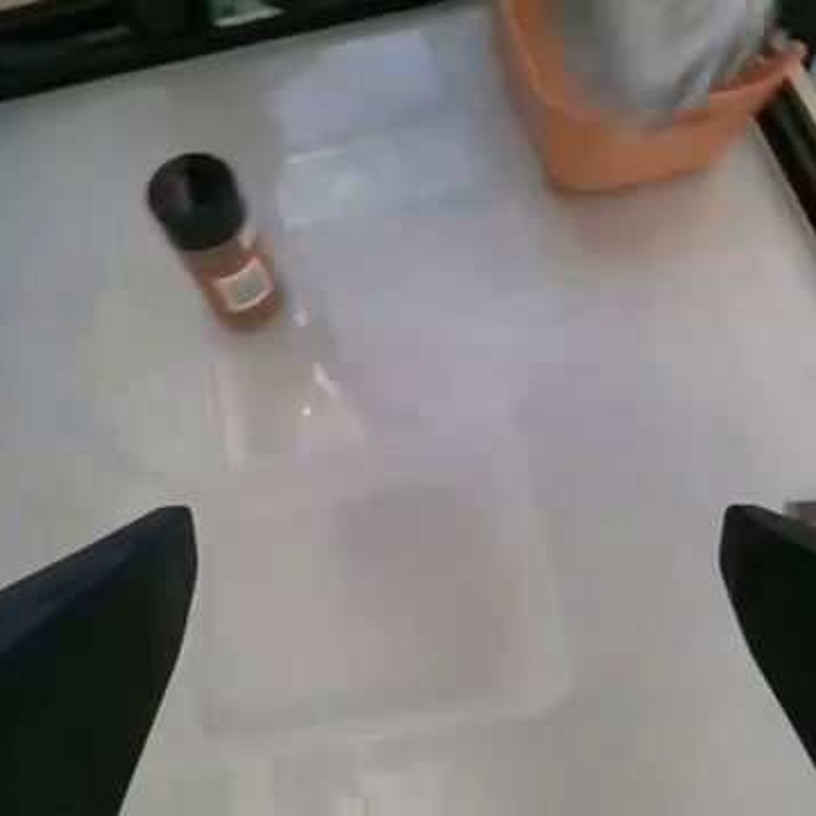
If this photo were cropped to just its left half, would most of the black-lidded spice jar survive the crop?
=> yes
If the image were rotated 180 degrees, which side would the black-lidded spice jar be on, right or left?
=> right
